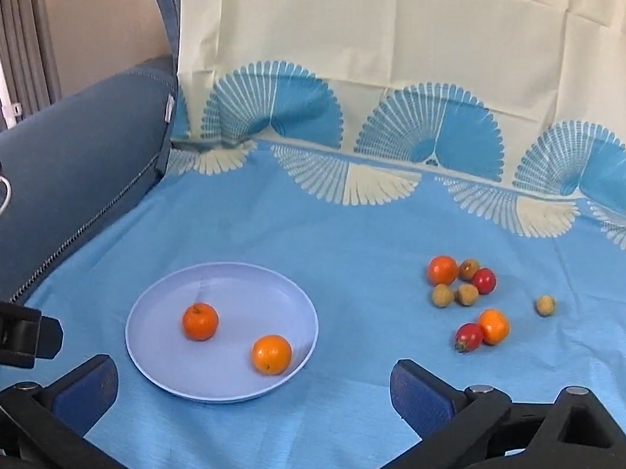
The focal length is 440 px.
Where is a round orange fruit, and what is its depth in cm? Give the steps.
Pixel: (270, 356)
Edges: (250, 355), (291, 355)
Apparent span = 291 - 250 = 41 px
Real span ≈ 3.6 cm
Depth = focal length · real span / apparent span = 440 · 3.6 / 41 = 38.6 cm
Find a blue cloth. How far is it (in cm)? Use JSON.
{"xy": [614, 321], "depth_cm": 40.6}
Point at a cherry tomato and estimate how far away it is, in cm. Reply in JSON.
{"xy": [484, 279], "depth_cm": 46.3}
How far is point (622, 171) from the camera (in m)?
0.550
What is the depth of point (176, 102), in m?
0.742
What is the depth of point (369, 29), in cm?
62.1
